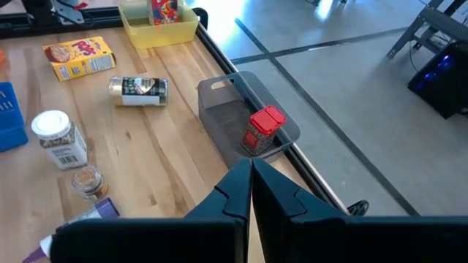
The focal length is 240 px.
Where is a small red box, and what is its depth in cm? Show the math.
Pixel: (268, 119)
Edge pixels: (248, 151), (275, 108)
Span in the image = sqrt((275 - 248)^2 + (151 - 108)^2) = 51 px
True span: about 10.0 cm
Depth = focal length * true span / span in the image = 240 * 10.0 / 51 = 47.1 cm
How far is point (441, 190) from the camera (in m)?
1.633
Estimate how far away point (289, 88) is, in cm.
198.8
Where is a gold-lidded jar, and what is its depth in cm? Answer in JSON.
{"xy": [88, 183], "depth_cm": 34.5}
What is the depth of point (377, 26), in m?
3.016
